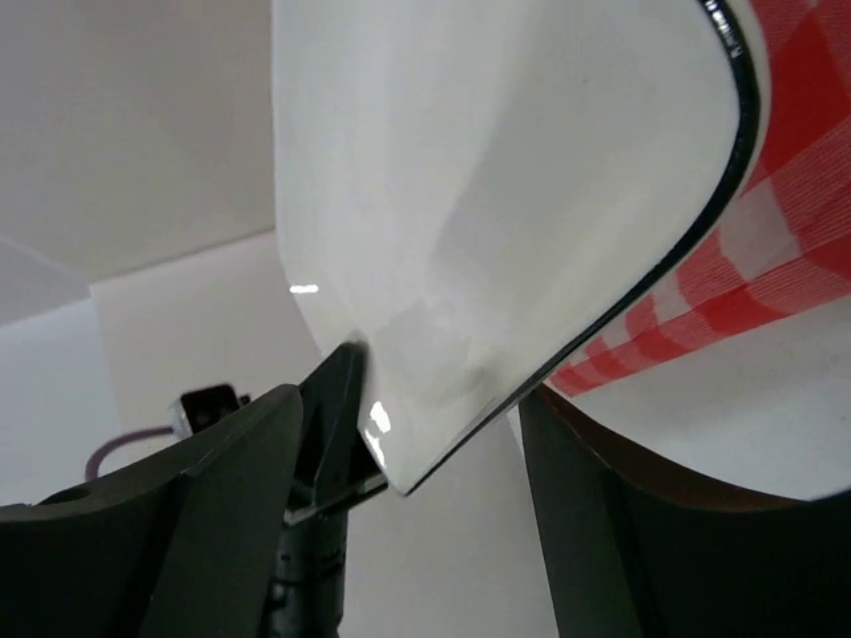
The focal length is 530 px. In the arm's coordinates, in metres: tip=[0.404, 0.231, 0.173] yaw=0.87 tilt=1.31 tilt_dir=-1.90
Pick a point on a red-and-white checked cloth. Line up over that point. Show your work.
Red-and-white checked cloth: at (775, 258)
Where the gripper would land: (805, 274)
Gap right in the picture ~ -0.009 m
Gap up in the picture ~ -0.005 m, after correcting for the viewing angle (in raw pixels, the point is above the landing spot)
Picture right, in the arm's axes = (cos(yaw), sin(yaw)) = (cos(0.87), sin(0.87)) = (0.645, 0.764)
Picture up, in the arm's axes = (-sin(yaw), cos(yaw)) = (-0.764, 0.645)
Move = gap right * picture right + gap up * picture up = -0.009 * (0.645, 0.764) + (-0.005) * (-0.764, 0.645) = (-0.002, -0.010) m
Goal = tip + move = (0.404, 0.231) + (-0.002, -0.010) = (0.402, 0.221) m
Length of the move = sqrt((-0.002)**2 + (-0.010)**2) = 0.010 m
Lined up before the move (within 0.02 m)? 0.010 < 0.02, so yes
